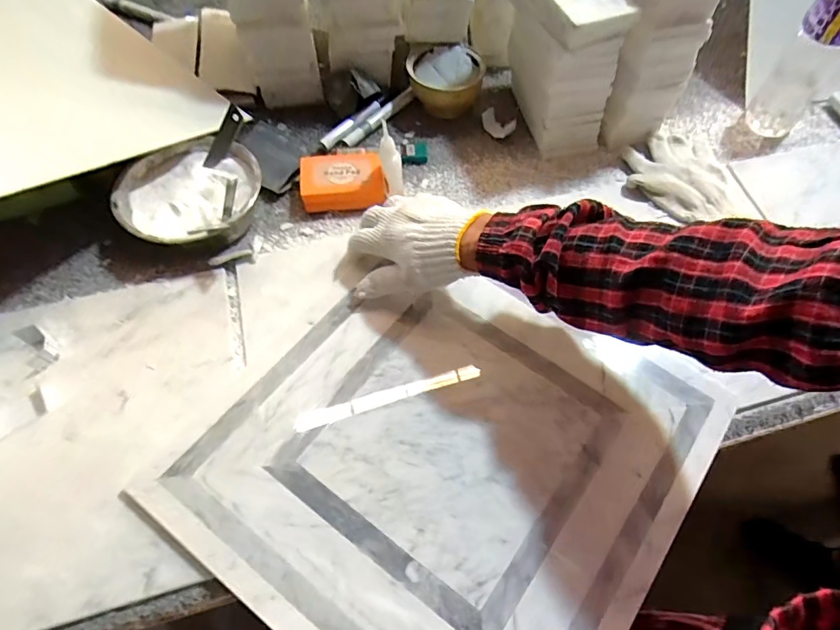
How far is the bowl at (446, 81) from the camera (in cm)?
64.0
